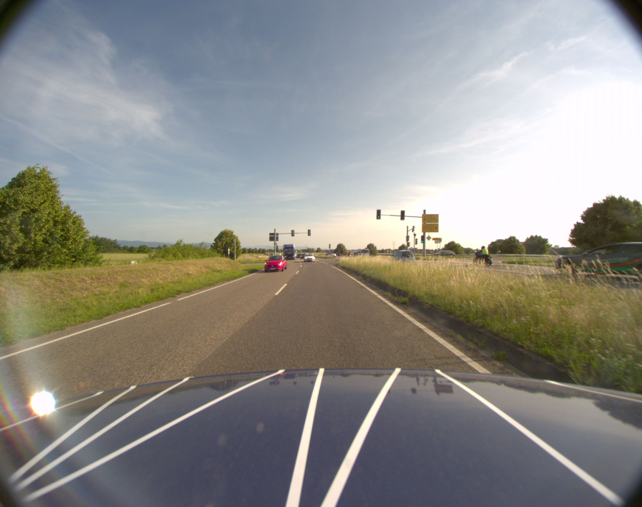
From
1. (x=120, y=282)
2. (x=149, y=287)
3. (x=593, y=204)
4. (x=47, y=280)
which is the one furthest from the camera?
(x=593, y=204)

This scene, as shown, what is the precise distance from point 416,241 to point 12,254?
44.9 metres

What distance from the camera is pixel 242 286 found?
40.7ft

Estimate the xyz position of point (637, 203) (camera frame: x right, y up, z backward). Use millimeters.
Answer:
(34069, 5682, -24368)

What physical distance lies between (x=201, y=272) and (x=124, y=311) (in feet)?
28.1

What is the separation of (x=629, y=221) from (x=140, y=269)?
43538 mm

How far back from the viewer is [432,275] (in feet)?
29.7

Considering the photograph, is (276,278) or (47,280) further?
(276,278)

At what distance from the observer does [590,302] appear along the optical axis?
496 centimetres

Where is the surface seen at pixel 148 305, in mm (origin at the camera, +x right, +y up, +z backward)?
(-6027, -1720, -7808)

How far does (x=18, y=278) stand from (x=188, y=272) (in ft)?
23.5

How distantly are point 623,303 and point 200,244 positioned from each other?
28.0 metres

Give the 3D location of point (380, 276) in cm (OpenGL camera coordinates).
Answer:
(285, -102, -1112)

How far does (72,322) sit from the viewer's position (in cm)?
569

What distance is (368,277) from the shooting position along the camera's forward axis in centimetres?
1211

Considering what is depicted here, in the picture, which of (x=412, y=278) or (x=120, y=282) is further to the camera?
(x=120, y=282)

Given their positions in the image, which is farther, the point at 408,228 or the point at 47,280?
the point at 408,228

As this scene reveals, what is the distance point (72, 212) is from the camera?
1334 centimetres

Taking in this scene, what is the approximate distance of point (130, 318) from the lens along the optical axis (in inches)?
259

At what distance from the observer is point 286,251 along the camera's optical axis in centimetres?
5418

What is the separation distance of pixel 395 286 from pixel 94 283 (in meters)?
11.2

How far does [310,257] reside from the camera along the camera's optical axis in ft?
129

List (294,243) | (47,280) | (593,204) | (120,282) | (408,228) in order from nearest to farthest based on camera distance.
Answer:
1. (47,280)
2. (120,282)
3. (593,204)
4. (408,228)
5. (294,243)
